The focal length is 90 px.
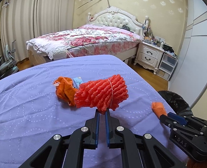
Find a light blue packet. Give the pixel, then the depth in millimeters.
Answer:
(78, 81), 238 millimeters

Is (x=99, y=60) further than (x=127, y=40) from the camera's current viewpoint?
No

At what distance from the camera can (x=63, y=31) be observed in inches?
61.09

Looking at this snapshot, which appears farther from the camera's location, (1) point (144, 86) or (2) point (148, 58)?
(2) point (148, 58)

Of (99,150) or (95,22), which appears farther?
(95,22)

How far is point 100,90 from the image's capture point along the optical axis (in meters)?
0.110

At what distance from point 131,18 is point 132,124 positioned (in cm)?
232.6

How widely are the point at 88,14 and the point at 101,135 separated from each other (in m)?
3.231

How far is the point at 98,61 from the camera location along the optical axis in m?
0.357

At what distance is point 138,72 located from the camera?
1.601 metres

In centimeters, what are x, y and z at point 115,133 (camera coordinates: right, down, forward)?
(1.1, 4.3, 7.0)

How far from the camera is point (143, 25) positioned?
1.553 meters

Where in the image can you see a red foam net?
[101, 93]

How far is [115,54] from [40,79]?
0.984 m

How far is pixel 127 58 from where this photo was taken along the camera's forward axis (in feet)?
4.851

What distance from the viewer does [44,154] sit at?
3.9cm

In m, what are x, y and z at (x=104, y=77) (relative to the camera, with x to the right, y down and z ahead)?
(0.003, -0.020, 0.272)

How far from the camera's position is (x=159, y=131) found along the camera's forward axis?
5.54 inches

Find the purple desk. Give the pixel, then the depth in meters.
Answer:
(28, 115), 0.139 meters

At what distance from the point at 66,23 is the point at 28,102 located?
321.5 centimetres
